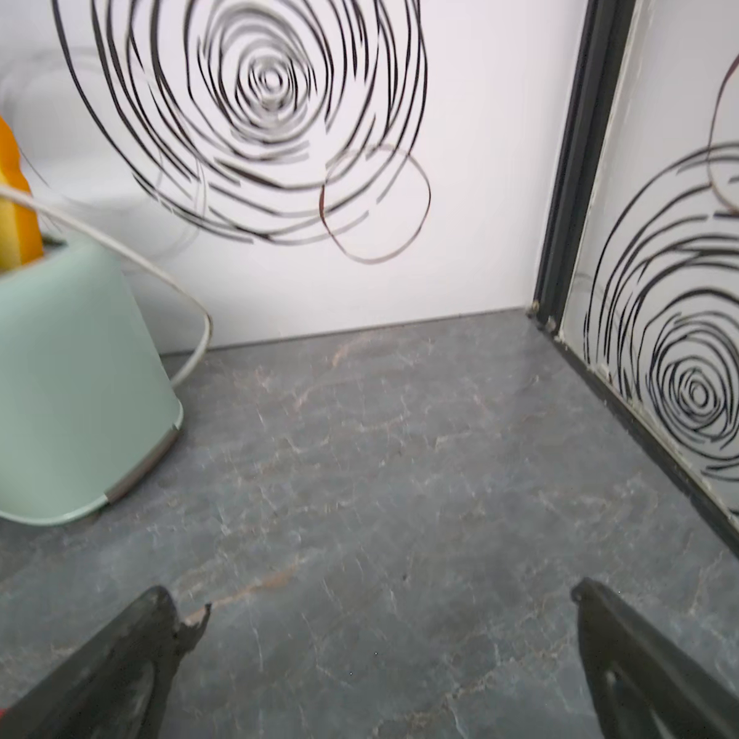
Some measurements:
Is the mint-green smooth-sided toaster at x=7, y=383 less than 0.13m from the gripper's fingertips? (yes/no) No
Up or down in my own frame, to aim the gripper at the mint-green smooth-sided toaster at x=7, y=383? Down
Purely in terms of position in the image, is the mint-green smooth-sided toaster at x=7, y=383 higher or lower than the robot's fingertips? Higher
